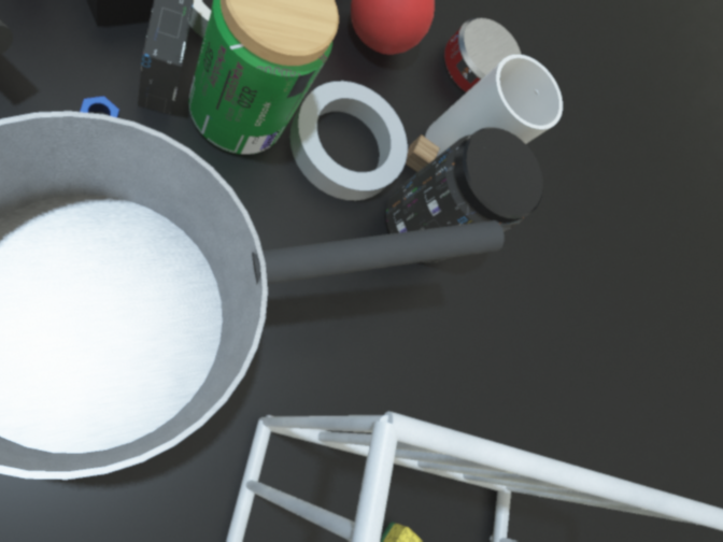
(1) How far apart are the box located at (164, 54) and the pot located at (76, 293) in real space, point to point (centimetres)?
Solution: about 18.5 centimetres
(2) The mug located at (492, 110) or the box located at (164, 54), which one's closer?
Solution: the box
(3) What's the extra depth of the surface at (166, 226) beyond the surface at (382, 422) (centimetres)?
Solution: about 18.4 centimetres
